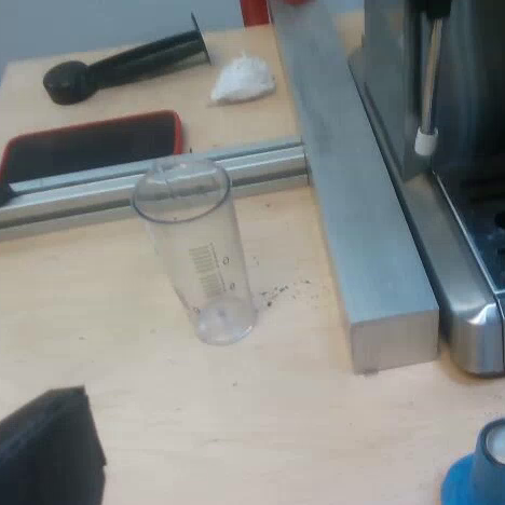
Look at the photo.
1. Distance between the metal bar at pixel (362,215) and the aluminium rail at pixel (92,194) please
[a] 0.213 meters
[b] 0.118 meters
[a] 0.213 meters
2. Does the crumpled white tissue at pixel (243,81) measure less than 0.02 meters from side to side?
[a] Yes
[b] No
[b] No
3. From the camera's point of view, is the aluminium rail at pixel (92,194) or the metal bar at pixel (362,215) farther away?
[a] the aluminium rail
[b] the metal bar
[a] the aluminium rail
